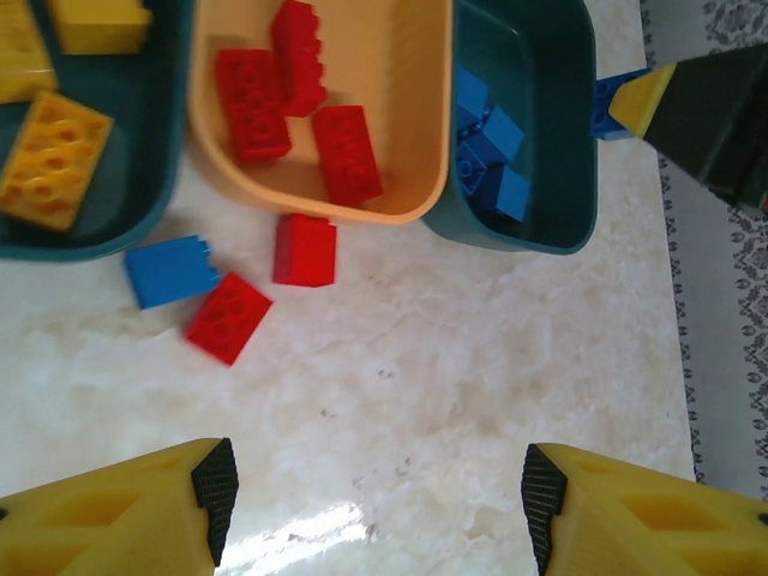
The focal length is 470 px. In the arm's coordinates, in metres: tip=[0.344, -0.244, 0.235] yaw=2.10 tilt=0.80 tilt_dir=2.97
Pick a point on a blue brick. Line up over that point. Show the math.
Blue brick: at (172, 270)
Spot straight below the gripper: (169, 387)
Offset right in the picture ≈ -0.009 m
Offset up in the picture ≈ 0.064 m
Picture right, in the arm's axes = (cos(yaw), sin(yaw)) = (cos(2.10), sin(2.10)) = (-0.505, 0.863)
Picture up, in the arm's axes = (-sin(yaw), cos(yaw)) = (-0.863, -0.505)
Move = offset right · picture right + offset up · picture up = -0.009 · (-0.505, 0.863) + 0.064 · (-0.863, -0.505) = (-0.051, -0.040) m
Target = tip + move = (0.344, -0.244) + (-0.051, -0.040) = (0.293, -0.284) m
Length of the move = √((-0.051)² + (-0.040)²) = 0.065 m
Lined up to begin with (within 0.02 m)? 0.065 ≥ 0.02, so no
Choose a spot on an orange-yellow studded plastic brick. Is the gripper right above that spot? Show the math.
Orange-yellow studded plastic brick: at (57, 150)
Spot straight below the gripper: (169, 387)
Offset right in the picture ≈ -0.065 m
Offset up in the picture ≈ 0.120 m
Picture right, in the arm's axes = (cos(yaw), sin(yaw)) = (cos(2.10), sin(2.10)) = (-0.505, 0.863)
Picture up, in the arm's axes = (-sin(yaw), cos(yaw)) = (-0.863, -0.505)
Move = offset right · picture right + offset up · picture up = -0.065 · (-0.505, 0.863) + 0.120 · (-0.863, -0.505) = (-0.071, -0.117) m
Target = tip + move = (0.344, -0.244) + (-0.071, -0.117) = (0.273, -0.361) m
Length of the move = √((-0.071)² + (-0.117)²) = 0.137 m
Lined up (within 0.02 m)? 0.137 ≥ 0.02, so no
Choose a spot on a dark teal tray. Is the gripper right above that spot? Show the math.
Dark teal tray: at (139, 90)
Spot straight below the gripper: (169, 387)
Offset right in the picture ≈ -0.029 m
Offset up in the picture ≈ 0.172 m
Picture right, in the arm's axes = (cos(yaw), sin(yaw)) = (cos(2.10), sin(2.10)) = (-0.505, 0.863)
Picture up, in the arm's axes = (-sin(yaw), cos(yaw)) = (-0.863, -0.505)
Move = offset right · picture right + offset up · picture up = -0.029 · (-0.505, 0.863) + 0.172 · (-0.863, -0.505) = (-0.134, -0.112) m
Target = tip + move = (0.344, -0.244) + (-0.134, -0.112) = (0.210, -0.356) m
Length of the move = √((-0.134)² + (-0.112)²) = 0.175 m
Lined up (within 0.02 m)? 0.175 ≥ 0.02, so no
